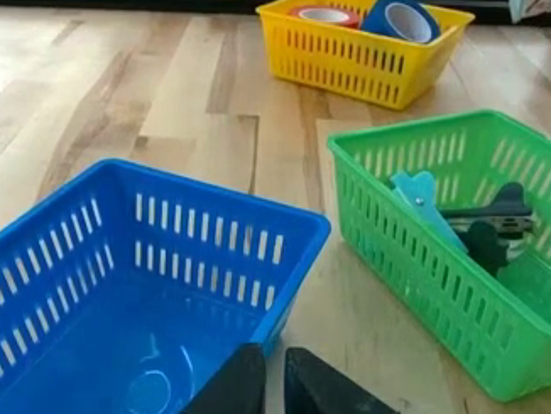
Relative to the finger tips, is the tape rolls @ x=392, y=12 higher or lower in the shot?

Higher.

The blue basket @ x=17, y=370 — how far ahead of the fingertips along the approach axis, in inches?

4.3 in.

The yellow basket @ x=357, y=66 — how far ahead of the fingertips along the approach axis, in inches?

15.3 in.

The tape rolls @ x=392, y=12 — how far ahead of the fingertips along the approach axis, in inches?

15.7 in.

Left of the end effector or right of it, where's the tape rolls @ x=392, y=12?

Right.

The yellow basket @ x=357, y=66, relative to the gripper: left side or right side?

Right.

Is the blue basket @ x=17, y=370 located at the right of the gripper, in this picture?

No.

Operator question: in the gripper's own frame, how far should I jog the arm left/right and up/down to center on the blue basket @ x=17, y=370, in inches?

3.9 in to the left, 2.5 in down.

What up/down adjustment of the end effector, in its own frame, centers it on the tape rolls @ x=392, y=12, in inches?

4.2 in up.

